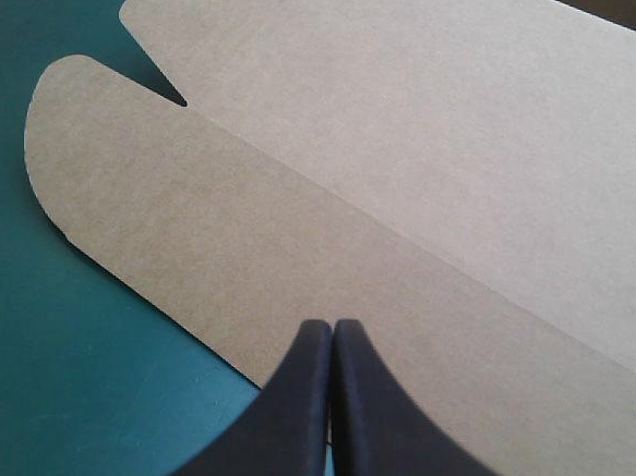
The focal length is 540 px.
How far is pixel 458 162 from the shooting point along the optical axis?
0.946 ft

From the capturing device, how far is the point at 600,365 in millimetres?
243

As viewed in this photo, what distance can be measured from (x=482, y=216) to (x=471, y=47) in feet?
0.361

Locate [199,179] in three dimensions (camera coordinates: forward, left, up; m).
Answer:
(0.299, 0.066, 0.033)

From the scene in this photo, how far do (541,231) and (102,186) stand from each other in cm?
23.8

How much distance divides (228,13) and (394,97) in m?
0.128

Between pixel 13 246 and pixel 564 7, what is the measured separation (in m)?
0.342

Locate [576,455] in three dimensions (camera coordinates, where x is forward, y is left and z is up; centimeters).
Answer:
(23.0, -10.8, -9.1)

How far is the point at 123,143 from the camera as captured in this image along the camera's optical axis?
1.029 feet

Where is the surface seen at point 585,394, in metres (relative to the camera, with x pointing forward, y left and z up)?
(0.239, -0.117, -0.068)

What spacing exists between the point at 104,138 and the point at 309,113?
121 millimetres

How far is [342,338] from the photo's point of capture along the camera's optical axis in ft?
0.353

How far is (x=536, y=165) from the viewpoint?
283mm

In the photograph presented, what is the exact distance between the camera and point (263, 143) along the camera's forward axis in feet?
1.000

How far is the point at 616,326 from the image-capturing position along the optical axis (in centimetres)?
25.0

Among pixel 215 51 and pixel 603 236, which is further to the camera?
pixel 215 51

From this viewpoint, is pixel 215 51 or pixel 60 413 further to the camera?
pixel 215 51

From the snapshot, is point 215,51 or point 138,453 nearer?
point 138,453

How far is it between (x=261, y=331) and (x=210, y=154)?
0.106 metres

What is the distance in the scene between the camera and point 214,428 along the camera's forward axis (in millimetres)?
245

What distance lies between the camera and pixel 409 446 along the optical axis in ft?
0.241
